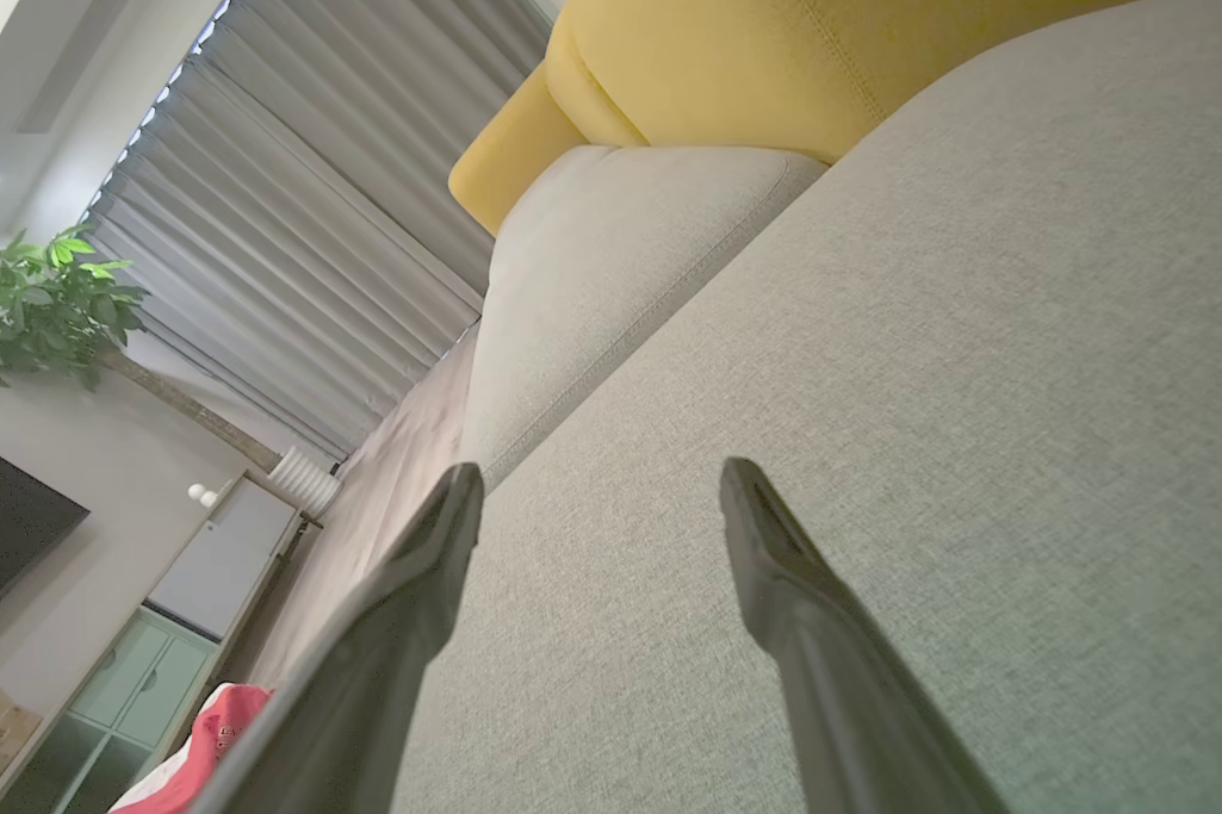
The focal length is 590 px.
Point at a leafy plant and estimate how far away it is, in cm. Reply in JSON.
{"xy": [51, 309], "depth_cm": 266.6}
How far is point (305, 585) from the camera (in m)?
2.54
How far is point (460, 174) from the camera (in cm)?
271.2
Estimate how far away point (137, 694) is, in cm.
191.2
